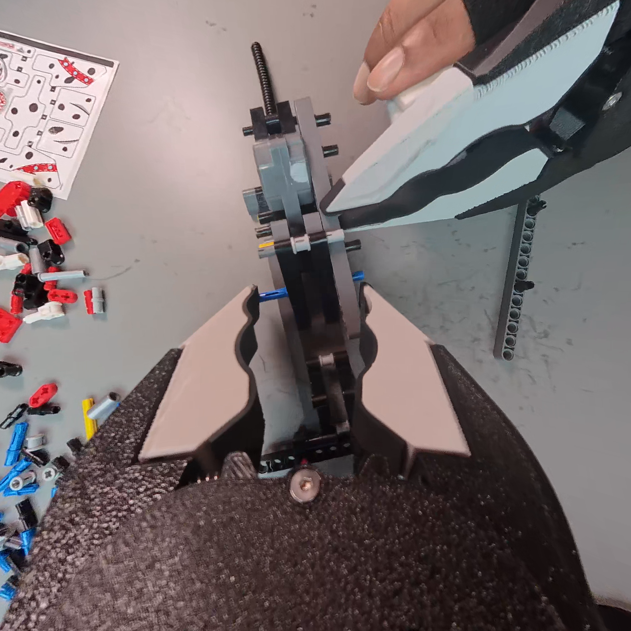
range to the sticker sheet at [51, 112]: 18.5 cm.
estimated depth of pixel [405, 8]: 10.1 cm.
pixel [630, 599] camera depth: 14.4 cm.
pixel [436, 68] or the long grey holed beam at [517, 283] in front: Pixel [436, 68].
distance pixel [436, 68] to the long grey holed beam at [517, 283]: 11.8 cm.
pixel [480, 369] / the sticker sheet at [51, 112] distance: 33.4 cm.
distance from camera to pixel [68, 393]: 16.4 cm.
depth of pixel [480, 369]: 16.0 cm.
